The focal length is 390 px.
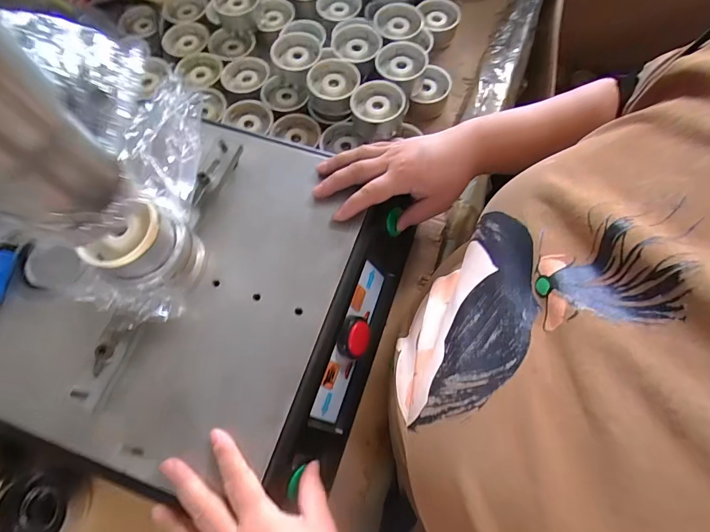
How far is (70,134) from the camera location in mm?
237

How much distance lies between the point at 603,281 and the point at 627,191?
57 mm

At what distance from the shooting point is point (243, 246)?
0.423 metres

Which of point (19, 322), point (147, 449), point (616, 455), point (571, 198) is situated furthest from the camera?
point (19, 322)

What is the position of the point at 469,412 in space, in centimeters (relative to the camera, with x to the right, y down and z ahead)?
(6.5, 8.3, 22.0)

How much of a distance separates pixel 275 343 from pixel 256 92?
0.365 meters

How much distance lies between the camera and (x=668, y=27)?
934 mm

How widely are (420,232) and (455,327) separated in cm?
23.6

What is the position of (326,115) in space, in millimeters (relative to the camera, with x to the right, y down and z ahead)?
(-39, -204, 526)

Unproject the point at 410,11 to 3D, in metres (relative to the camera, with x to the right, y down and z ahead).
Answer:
(0.076, -0.348, 0.532)

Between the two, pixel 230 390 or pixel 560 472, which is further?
pixel 230 390

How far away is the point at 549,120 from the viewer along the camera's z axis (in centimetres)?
40.4

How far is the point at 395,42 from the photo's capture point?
50.8cm

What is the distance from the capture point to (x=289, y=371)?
36.3 centimetres

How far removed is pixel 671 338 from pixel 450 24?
0.542m

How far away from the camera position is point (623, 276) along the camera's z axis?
7.57 inches

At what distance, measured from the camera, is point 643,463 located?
5.69 inches

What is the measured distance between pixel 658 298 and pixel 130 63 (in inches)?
15.17

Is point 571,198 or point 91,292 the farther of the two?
point 91,292

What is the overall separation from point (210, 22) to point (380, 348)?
1.854ft

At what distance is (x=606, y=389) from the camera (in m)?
0.167

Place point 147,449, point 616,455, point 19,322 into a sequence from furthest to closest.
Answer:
1. point 19,322
2. point 147,449
3. point 616,455

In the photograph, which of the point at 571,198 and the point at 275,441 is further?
the point at 275,441
